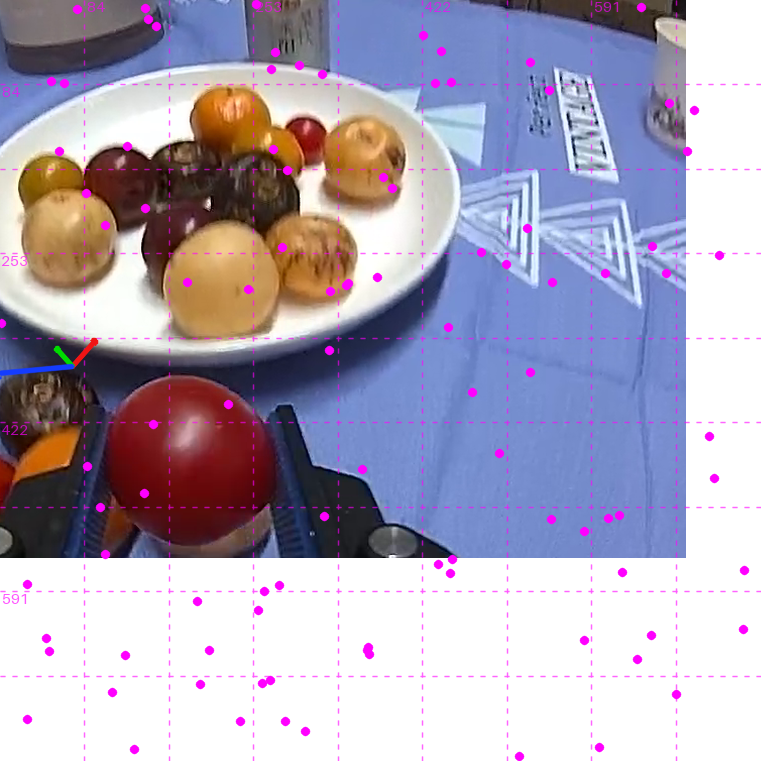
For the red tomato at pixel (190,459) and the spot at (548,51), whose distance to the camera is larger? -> The spot at (548,51).
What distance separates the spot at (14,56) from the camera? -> 0.487 m.
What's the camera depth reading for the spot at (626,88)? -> 0.496 m.
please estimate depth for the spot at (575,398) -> 0.254 m.
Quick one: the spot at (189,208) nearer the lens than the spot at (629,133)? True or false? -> True.
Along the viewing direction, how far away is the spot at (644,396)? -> 0.255 m.
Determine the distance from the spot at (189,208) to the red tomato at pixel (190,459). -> 0.181 m.
